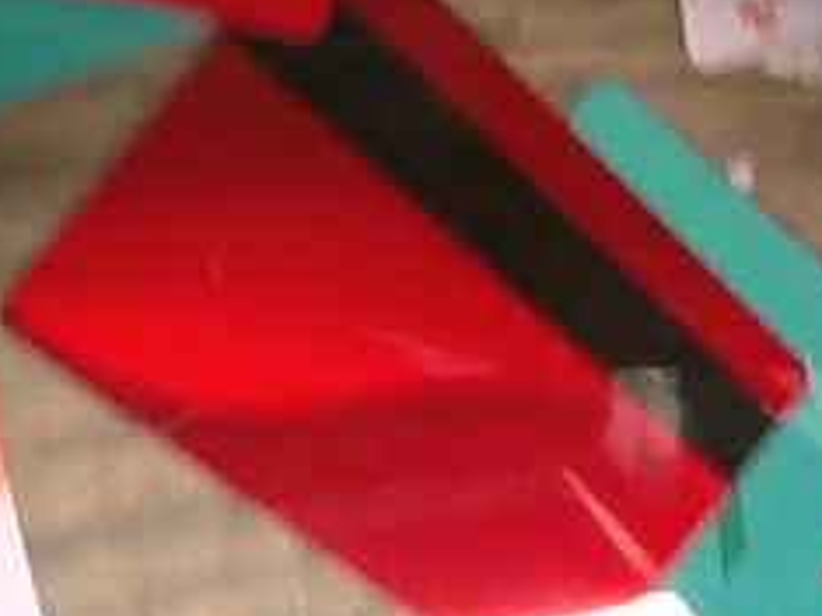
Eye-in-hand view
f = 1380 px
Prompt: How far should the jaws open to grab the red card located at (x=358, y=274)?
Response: 5.2 centimetres.

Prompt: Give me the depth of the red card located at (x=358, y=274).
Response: 14.6 centimetres.

